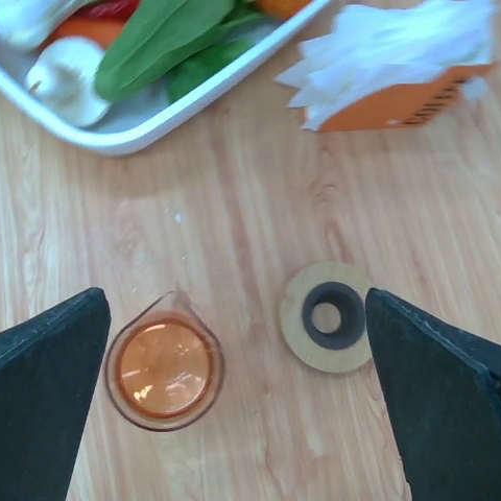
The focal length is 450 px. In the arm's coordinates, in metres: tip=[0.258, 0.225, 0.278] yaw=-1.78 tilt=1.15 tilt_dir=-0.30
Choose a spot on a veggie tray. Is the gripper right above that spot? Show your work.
Veggie tray: at (110, 67)
Spot straight below the gripper: (182, 344)
Error right in the picture ≈ -0.070 m
Error up in the picture ≈ 0.208 m
Picture right, in the arm's axes = (cos(yaw), sin(yaw)) = (cos(-1.78), sin(-1.78)) = (-0.208, -0.978)
Picture up, in the arm's axes = (-sin(yaw), cos(yaw)) = (0.978, -0.208)
Move = error right × picture right + error up × picture up = -0.070 × (-0.208, -0.978) + 0.208 × (0.978, -0.208) = (0.218, 0.025) m
Goal = tip + move = (0.258, 0.225) + (0.218, 0.025) = (0.476, 0.250) m
Length of the move = √(0.218² + 0.025²) = 0.219 m
Lined up (within 0.02 m)? 0.219 ≥ 0.02, so no
